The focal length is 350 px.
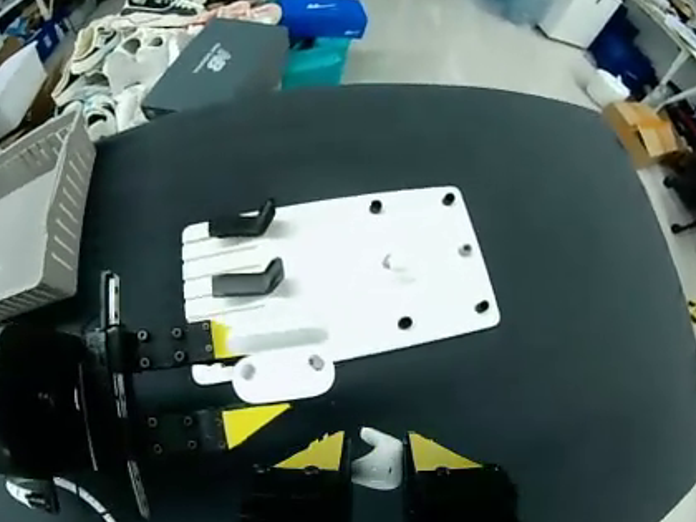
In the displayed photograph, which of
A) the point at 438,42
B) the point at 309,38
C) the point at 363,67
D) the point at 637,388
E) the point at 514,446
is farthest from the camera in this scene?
the point at 438,42

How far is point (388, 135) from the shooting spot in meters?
0.41

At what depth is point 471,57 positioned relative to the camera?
1691mm

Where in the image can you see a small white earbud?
[375,461]

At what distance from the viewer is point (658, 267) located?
0.37 meters

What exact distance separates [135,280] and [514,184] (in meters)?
0.45

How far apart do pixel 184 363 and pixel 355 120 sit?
35.1cm

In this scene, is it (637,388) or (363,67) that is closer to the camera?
(637,388)

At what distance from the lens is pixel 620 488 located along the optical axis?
0.26m

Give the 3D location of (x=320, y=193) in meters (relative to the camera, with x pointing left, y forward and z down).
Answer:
(0.030, 0.368, -0.073)

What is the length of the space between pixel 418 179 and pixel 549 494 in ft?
1.25

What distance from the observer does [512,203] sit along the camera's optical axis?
38.2cm

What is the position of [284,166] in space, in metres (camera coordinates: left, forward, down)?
(0.072, 0.379, -0.107)

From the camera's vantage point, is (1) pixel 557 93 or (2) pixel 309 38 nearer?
(2) pixel 309 38

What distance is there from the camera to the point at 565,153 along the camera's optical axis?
0.43 metres

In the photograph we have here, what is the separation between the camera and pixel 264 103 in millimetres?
417

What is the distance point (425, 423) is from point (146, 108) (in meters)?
0.73

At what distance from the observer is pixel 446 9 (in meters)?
1.91
